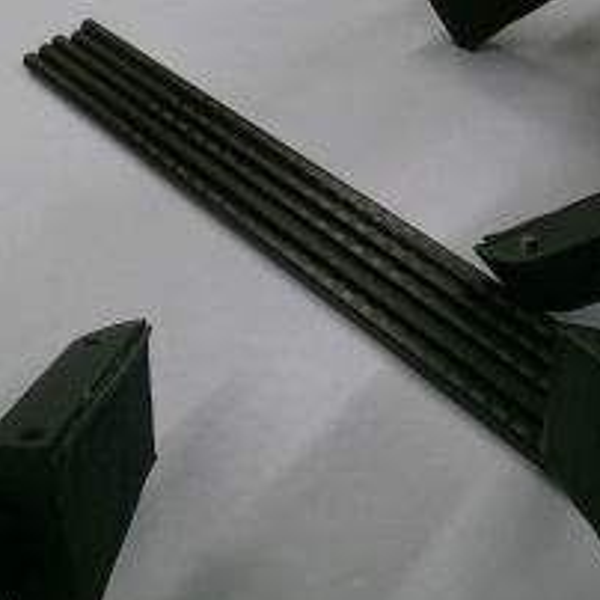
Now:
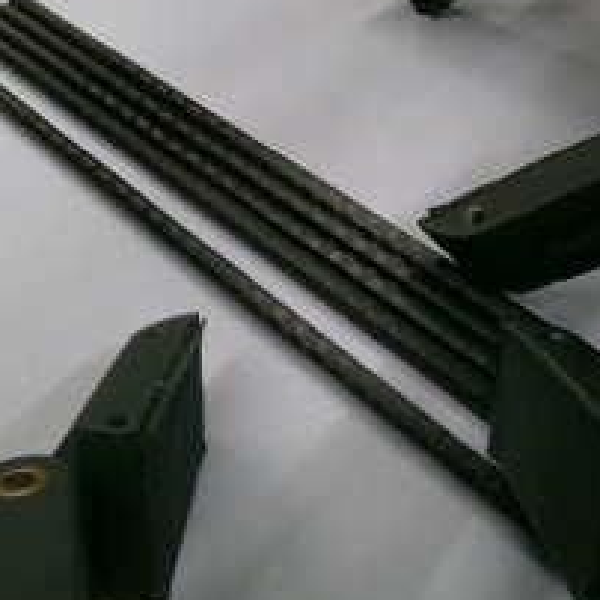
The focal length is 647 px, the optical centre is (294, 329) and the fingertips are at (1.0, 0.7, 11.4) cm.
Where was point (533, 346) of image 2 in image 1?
[599, 355]
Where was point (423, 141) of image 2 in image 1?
[468, 168]
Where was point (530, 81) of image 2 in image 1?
[563, 115]
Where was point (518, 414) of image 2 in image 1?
[579, 425]
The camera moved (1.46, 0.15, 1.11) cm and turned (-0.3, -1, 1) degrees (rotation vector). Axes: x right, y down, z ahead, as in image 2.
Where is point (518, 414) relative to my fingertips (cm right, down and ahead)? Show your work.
In image 1: (579, 425)
Lens distortion: small
With the camera's turn undone = (579, 425) rotated by (0.3, 1, -1) degrees = (594, 417)
Disparity in x = 594 − 518 = 76 px
Pixels from centre = 594 − 294 = 300 px
Depth = (focal length × move right − pixels from centre × move ahead) / disparity = (647 × 1.46 − 300 × 1.11) / 76 = (944.62 − 333) / 76 = 611.62 / 76 = 8.0 cm
Right of the camera = (x − centre x) × depth / focal length = (518 − 294) × 8.0 / 647 = 2.8 cm
Down from the camera = (y − centre y) × depth / focal length = (414 − 329) × 8.0 / 647 = 1.1 cm
Offset = (right, down, depth) − fingertips = (2.8, 1.1, 8.0) − (1.0, 0.7, 11.4) = (1.8, 0.4, -3.4) cm
If I closed now, would that point be between the fingertips? maybe
